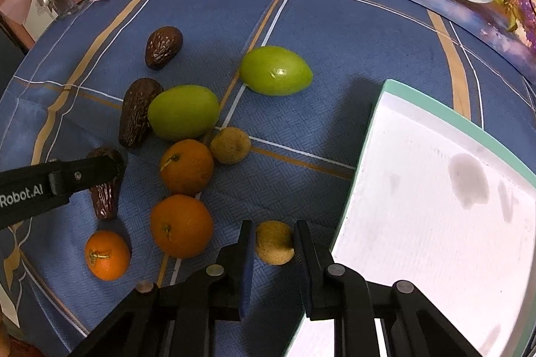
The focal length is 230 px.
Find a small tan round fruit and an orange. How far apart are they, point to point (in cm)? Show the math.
Small tan round fruit: pixel (273, 234), depth ≈ 12.3 cm
Orange: pixel (180, 219), depth ≈ 11.4 cm
Gap in the image plane ≈ 5.1 cm
Depth gap = 12.3 - 11.4 = 0.9 cm
Distance = √(gap in the image plane² + depth gap²) = √(5.1² + 0.9²) = 5.2 cm
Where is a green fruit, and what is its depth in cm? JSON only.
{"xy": [271, 70], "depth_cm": 14.4}
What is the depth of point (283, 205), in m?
0.145
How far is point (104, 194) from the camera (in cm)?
13.3
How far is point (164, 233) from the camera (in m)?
0.112
